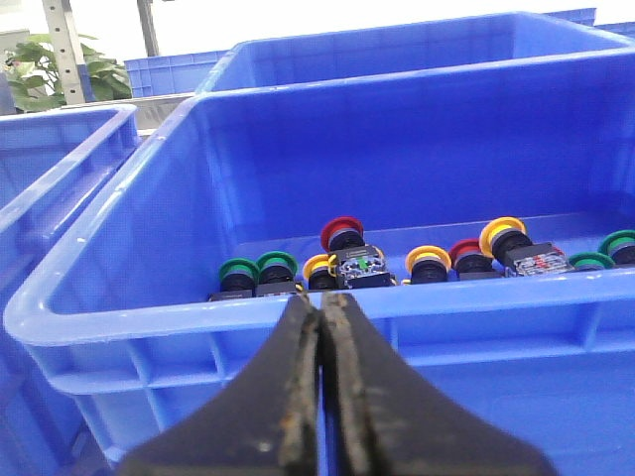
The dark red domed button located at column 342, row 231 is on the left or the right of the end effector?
I'd say right.

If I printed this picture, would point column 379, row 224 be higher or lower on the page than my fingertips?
Point column 379, row 224 is higher in the picture.

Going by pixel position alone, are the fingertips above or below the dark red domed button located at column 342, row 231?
The fingertips appear below the dark red domed button located at column 342, row 231 in the photo.

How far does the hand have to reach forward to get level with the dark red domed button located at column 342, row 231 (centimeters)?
27.3 cm along the approach axis.

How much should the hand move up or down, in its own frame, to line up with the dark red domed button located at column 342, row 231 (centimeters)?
It's 7.9 cm down.

